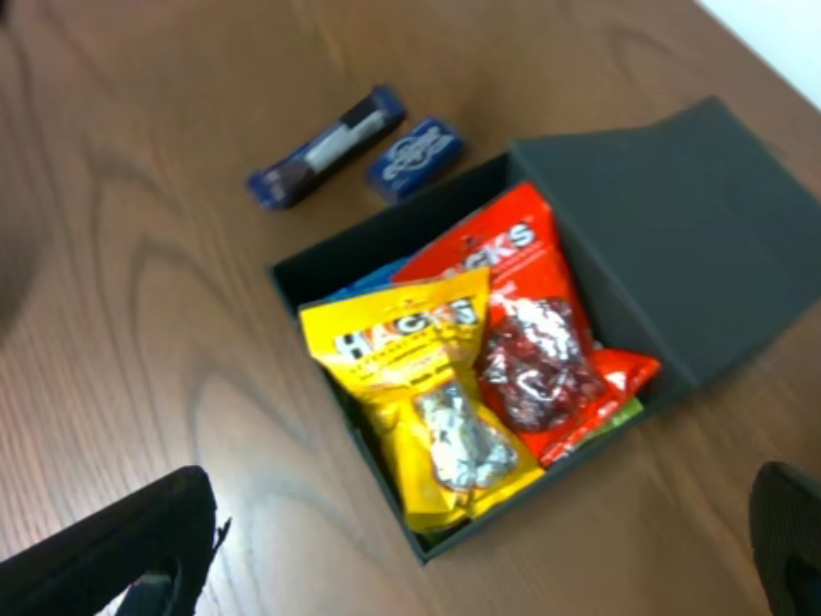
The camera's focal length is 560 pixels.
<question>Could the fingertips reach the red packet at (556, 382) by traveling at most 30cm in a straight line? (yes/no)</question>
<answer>yes</answer>
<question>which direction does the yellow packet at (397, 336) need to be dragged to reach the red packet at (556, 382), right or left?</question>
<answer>right</answer>
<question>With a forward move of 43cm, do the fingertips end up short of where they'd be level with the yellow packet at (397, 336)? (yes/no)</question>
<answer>no</answer>
